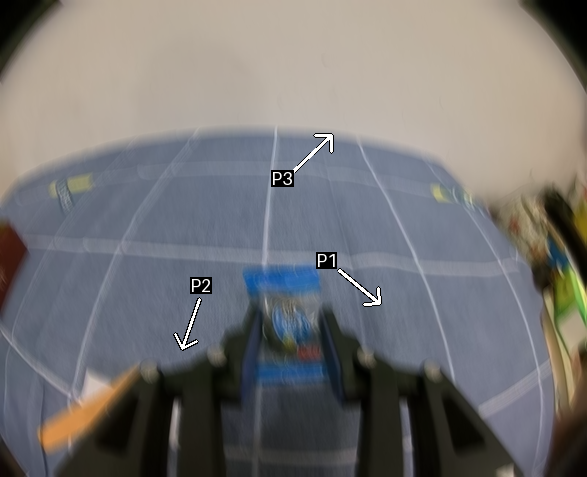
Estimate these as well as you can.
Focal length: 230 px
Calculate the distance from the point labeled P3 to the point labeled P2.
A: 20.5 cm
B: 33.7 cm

B

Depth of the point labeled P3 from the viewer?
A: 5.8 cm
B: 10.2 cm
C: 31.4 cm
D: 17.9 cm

C

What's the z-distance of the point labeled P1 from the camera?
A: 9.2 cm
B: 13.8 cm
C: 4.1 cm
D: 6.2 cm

B

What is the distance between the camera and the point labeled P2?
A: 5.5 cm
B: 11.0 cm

B

